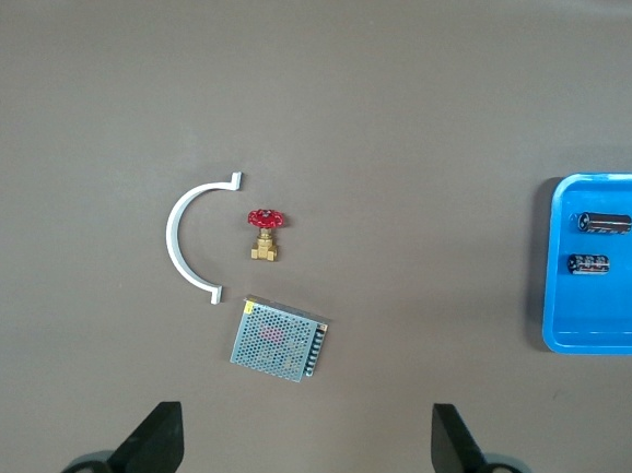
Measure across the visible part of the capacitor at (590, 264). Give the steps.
True span ≈ 5.5 cm
Edge pixels: (568, 264), (609, 264)
Span in the image = 609 - 568 = 41 px
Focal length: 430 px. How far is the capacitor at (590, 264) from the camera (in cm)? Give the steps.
Depth = focal length * true span / span in the image = 430 * 5.5 / 41 = 57.7 cm
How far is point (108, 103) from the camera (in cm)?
62.1
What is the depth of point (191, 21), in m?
0.602
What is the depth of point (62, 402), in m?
0.688
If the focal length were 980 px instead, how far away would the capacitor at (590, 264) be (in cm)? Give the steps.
Depth = focal length * true span / span in the image = 980 * 5.5 / 41 = 131.5 cm
